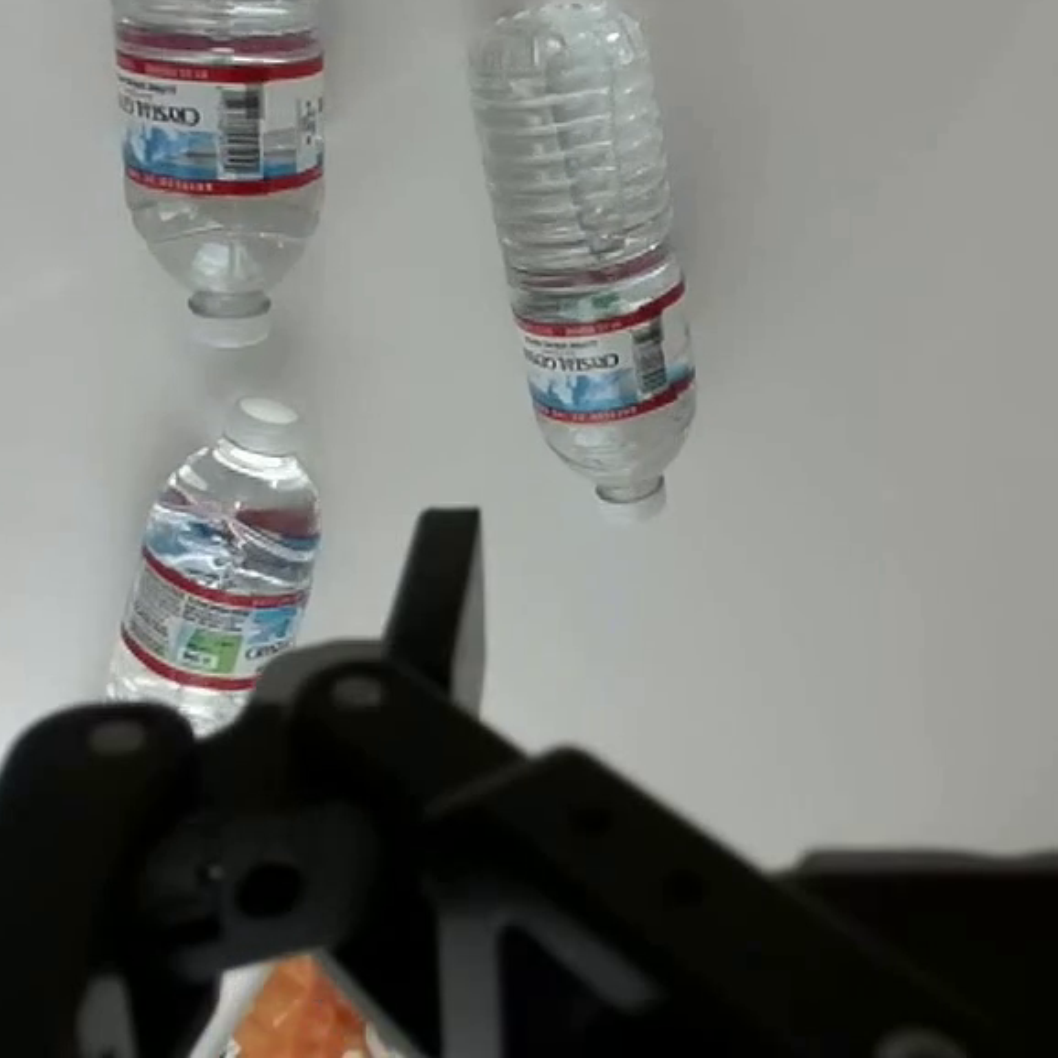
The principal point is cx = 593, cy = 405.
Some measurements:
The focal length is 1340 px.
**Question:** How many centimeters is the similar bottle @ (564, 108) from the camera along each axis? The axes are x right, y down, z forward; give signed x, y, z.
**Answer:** [-1.0, -10.0, 44.5]

